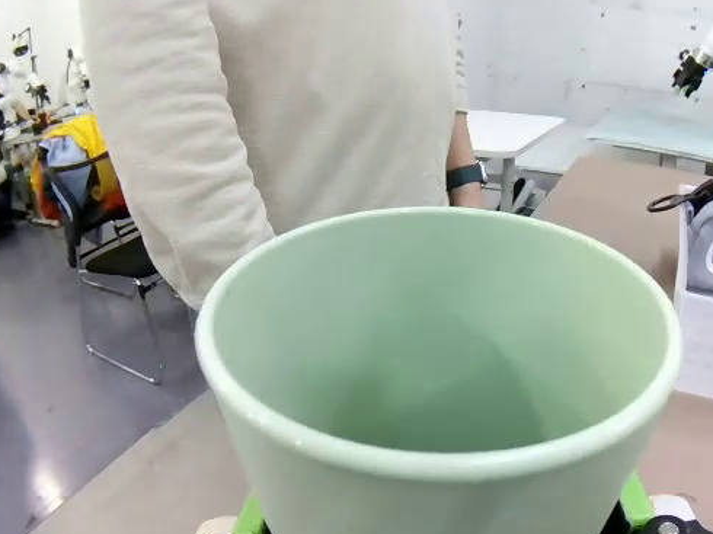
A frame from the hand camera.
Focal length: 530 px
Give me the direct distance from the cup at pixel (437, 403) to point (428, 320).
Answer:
2.4 cm
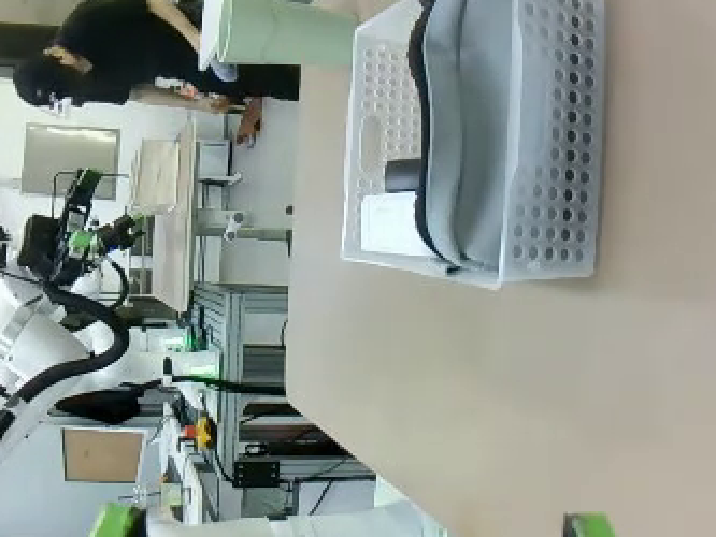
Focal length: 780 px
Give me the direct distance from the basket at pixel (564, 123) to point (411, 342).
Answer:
32.4 cm
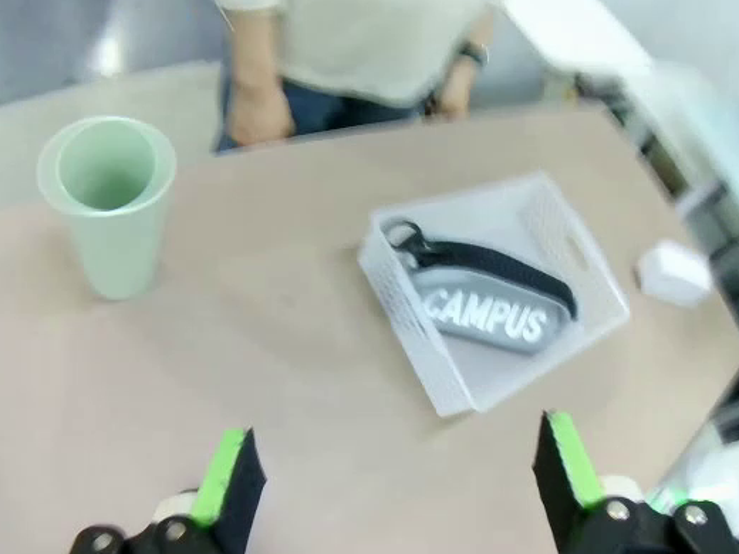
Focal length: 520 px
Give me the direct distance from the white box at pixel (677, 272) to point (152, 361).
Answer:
72.3 cm
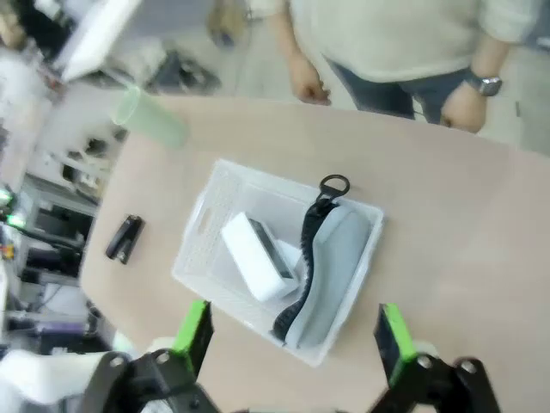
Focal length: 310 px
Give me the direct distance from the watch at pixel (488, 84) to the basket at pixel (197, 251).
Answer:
55.6 cm
